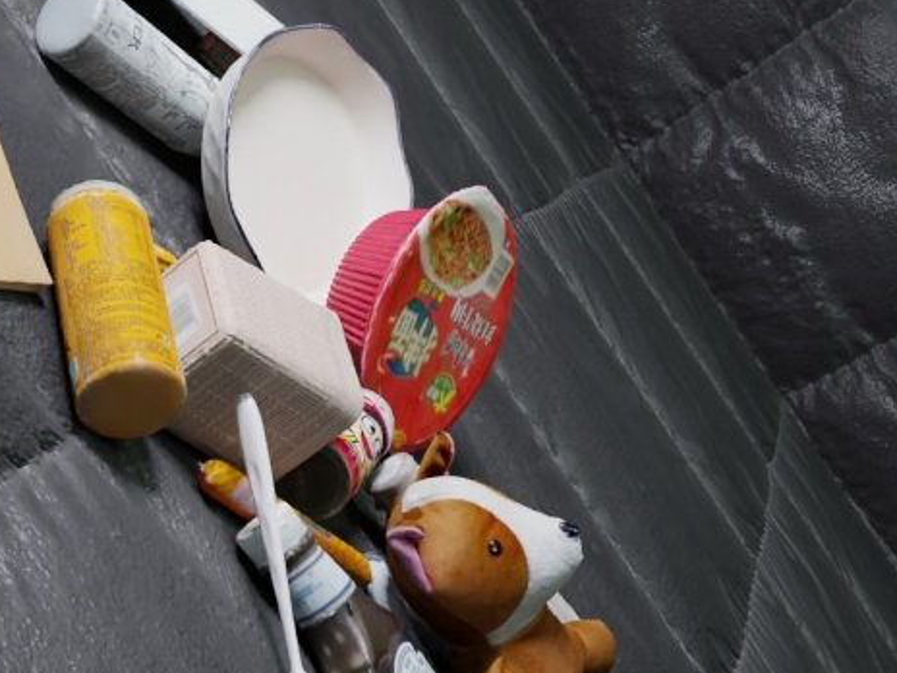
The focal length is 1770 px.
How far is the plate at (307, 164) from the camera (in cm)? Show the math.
Edges: (378, 72), (222, 245)
Real size ≈ 16.3 cm
Size in the image = √((378 − 222)² + (245 − 72)²) = 233 px
Distance = focal length × real size / size in the image = 1770 × 16.3 / 233 = 123.8 cm
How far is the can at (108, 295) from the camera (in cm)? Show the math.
Edges: (96, 181), (140, 438)
Real size ≈ 14.0 cm
Size in the image = √((140 − 96)² + (438 − 181)²) = 261 px
Distance = focal length × real size / size in the image = 1770 × 14.0 / 261 = 94.9 cm
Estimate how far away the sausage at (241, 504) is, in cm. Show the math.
Edges: (199, 468), (372, 579)
Real size ≈ 11.9 cm
Size in the image = √((372 − 199)² + (579 − 468)²) = 206 px
Distance = focal length × real size / size in the image = 1770 × 11.9 / 206 = 102.2 cm
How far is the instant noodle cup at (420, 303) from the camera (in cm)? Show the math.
Edges: (414, 208), (414, 452)
Real size ≈ 17.1 cm
Size in the image = 452 − 208 = 244 px
Distance = focal length × real size / size in the image = 1770 × 17.1 / 244 = 124.0 cm
